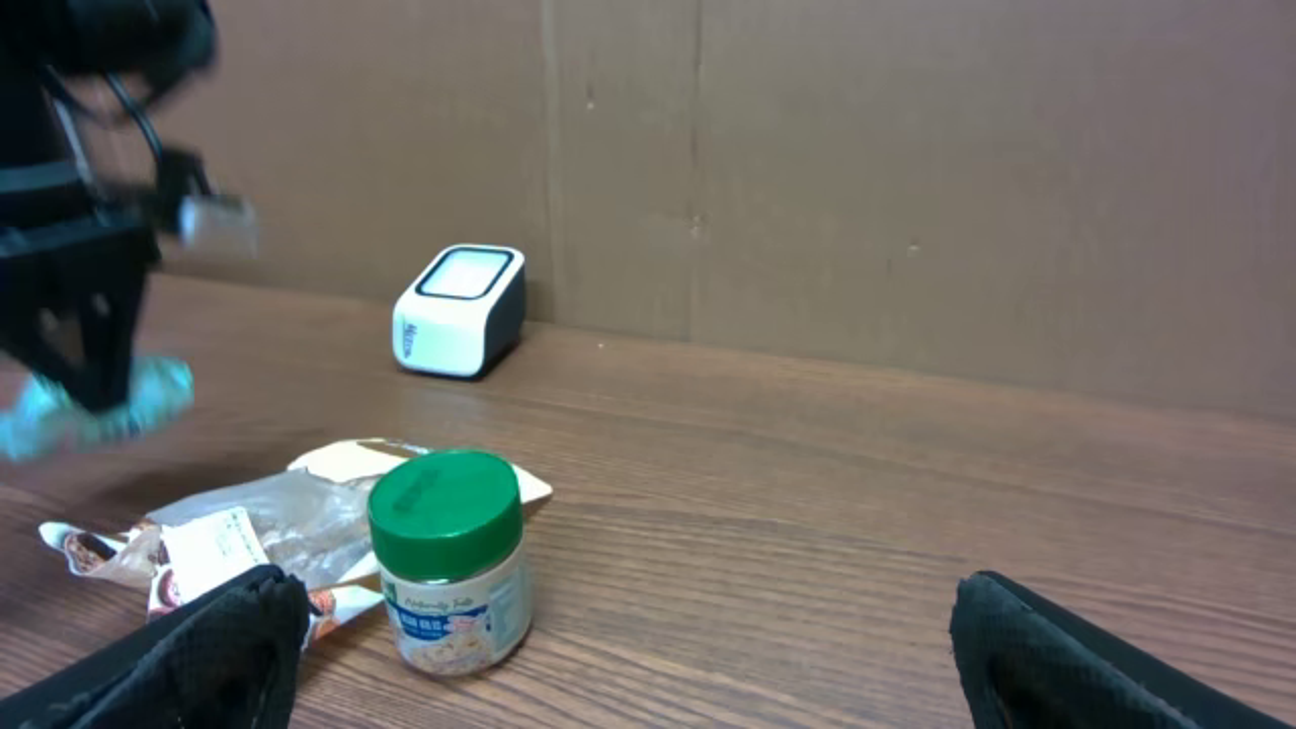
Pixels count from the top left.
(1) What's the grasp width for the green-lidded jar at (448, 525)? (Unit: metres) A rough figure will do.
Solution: 0.06 m
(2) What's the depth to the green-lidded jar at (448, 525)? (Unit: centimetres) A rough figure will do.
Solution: 27 cm
